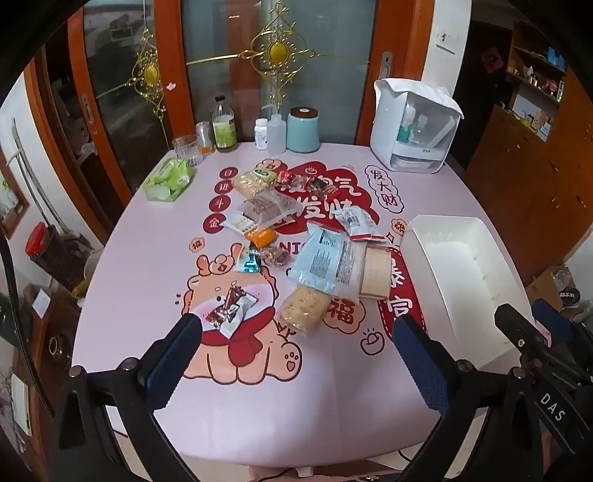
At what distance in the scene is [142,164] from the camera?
80.8 centimetres

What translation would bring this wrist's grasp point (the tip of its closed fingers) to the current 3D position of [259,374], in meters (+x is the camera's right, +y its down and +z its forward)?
(-0.054, 0.154, 0.182)

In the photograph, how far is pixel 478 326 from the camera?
35.2cm

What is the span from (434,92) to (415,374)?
2.441ft

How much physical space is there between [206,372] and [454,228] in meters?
0.597

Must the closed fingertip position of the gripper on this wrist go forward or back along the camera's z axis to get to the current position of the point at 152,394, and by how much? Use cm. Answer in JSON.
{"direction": "back", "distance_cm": 7.3}

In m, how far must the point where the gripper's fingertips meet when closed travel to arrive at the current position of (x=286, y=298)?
0.244

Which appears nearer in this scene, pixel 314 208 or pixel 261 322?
pixel 261 322

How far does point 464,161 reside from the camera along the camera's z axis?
2.210m

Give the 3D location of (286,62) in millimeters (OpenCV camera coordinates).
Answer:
(-26, -595, 534)

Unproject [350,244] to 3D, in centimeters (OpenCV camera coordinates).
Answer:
(10.8, -1.4, 43.8)

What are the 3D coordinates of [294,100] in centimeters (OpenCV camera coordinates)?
(-0.3, -51.7, 65.8)

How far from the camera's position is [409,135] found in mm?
576

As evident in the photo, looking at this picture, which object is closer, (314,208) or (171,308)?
(171,308)

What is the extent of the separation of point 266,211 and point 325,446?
0.429m

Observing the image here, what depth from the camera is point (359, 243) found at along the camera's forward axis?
1.474ft

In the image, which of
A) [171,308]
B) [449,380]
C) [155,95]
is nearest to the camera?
[449,380]

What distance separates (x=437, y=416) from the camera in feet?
0.843

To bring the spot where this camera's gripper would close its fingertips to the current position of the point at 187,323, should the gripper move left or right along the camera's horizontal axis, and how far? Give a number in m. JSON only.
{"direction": "left", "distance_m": 0.050}

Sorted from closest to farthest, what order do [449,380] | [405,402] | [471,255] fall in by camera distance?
1. [449,380]
2. [405,402]
3. [471,255]

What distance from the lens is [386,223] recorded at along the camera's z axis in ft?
1.696

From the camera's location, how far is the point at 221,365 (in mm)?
316

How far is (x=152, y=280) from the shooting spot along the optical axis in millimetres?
398

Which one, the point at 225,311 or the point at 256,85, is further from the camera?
the point at 256,85

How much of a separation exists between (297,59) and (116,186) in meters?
0.996

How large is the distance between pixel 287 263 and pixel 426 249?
0.325 meters

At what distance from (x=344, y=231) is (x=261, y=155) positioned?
1.304 ft
